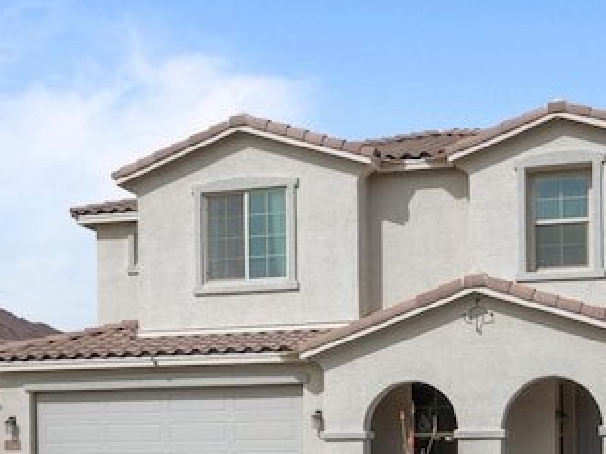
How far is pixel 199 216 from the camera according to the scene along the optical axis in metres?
21.4

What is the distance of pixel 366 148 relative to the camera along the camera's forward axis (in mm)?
20558

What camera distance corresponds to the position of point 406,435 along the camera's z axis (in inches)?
751

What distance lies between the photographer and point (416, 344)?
18231 millimetres

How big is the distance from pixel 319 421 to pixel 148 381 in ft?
10.0

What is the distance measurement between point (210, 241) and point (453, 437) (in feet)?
18.8

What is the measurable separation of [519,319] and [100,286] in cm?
926

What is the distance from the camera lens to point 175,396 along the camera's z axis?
2008 cm

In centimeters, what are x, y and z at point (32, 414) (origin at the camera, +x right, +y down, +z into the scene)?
(-455, 315, 2077)

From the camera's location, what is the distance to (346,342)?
60.8 ft

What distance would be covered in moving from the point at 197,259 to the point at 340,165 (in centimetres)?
300

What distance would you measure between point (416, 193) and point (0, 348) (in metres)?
7.57

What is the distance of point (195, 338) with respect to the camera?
20.7 metres

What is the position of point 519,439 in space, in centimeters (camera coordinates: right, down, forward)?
(341, 335, 1927)

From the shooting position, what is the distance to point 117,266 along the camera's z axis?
2365cm

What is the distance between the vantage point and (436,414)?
1991 cm

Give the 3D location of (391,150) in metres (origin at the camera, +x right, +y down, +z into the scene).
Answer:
(1.54, -1.33, 21.61)

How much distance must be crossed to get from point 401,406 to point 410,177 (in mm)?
3902
